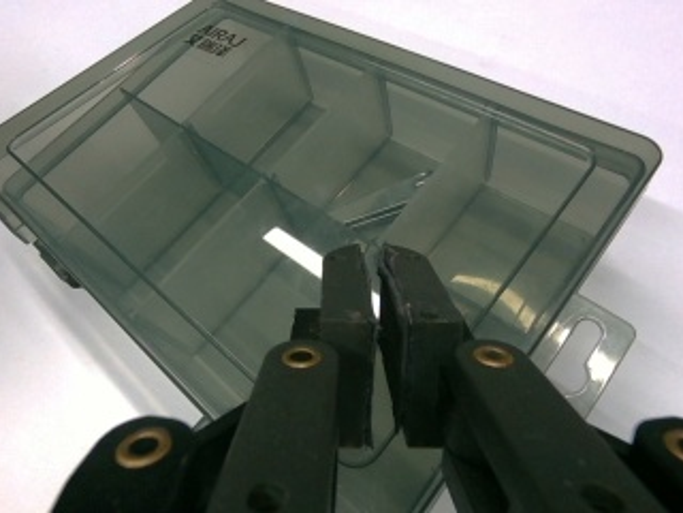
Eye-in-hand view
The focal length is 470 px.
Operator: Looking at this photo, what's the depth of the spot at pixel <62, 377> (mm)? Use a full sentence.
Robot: Seen from the camera, the spot at pixel <62, 377> lies at a depth of 184 mm.
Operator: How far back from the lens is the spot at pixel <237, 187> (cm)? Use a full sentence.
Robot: The z-distance from the camera to the spot at pixel <237, 187> is 19.5 cm.
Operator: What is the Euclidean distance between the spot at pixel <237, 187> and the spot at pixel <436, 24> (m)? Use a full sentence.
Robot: The 3D distance between the spot at pixel <237, 187> and the spot at pixel <436, 24> comes to 0.137 m.
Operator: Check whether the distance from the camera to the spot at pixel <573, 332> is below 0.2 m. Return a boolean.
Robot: True
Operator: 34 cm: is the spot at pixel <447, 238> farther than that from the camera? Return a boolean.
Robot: False
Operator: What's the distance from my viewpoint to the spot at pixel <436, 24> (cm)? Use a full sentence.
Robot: From the lens, the spot at pixel <436, 24> is about 24.0 cm away.
